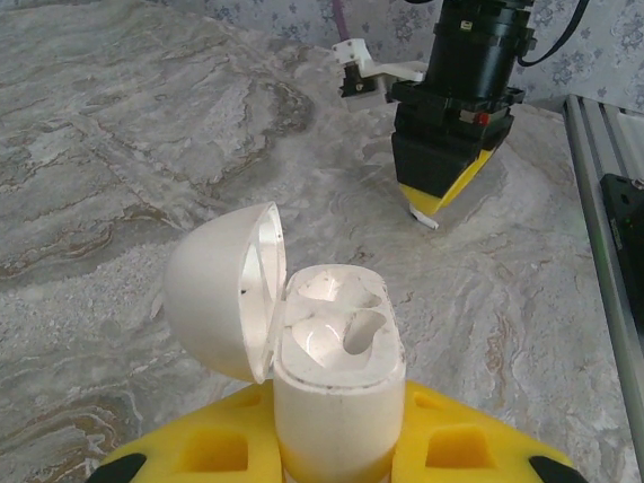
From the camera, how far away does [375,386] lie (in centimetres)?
6.0

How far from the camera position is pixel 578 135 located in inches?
21.20

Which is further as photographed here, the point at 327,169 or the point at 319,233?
the point at 327,169

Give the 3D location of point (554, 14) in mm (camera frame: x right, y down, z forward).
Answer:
(304, -297, 570)

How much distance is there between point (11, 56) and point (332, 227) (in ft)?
1.326

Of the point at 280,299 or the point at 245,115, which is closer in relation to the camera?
the point at 280,299

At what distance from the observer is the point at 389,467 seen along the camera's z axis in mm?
66

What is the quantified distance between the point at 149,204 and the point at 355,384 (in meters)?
0.319

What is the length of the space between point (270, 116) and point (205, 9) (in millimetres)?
376

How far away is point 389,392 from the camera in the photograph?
0.201 ft

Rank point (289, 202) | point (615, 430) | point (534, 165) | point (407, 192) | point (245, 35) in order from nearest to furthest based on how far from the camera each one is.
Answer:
point (615, 430) → point (407, 192) → point (289, 202) → point (534, 165) → point (245, 35)

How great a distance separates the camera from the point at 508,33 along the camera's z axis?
0.901ft

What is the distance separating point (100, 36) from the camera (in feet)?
1.760

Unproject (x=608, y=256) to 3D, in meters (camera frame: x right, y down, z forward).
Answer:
(0.250, 0.013, 0.379)

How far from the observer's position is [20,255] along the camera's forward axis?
0.292 metres

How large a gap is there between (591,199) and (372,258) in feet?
0.869

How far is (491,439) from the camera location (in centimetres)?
6.5

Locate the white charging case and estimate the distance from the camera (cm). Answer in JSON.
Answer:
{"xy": [336, 393], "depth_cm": 5.9}
